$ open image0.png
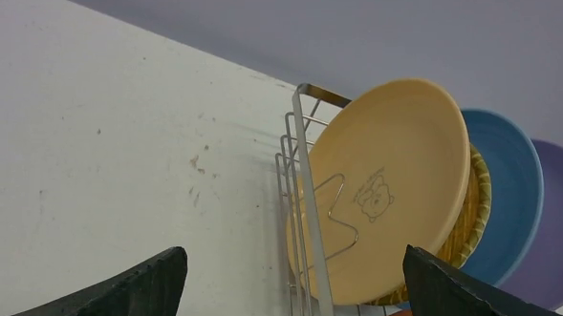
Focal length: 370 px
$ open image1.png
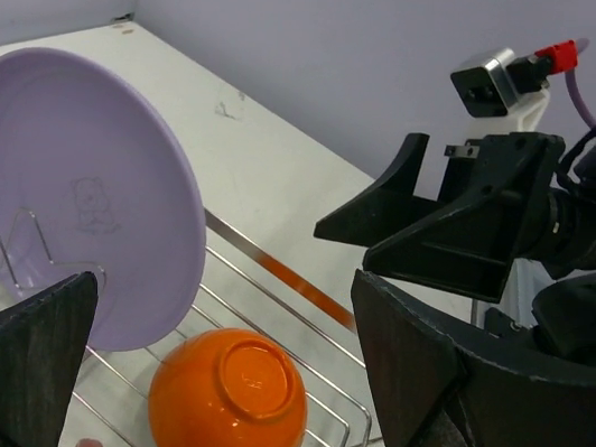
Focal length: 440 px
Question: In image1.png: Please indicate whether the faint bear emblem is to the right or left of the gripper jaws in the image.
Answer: left

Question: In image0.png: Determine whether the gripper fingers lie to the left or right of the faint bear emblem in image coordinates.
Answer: left

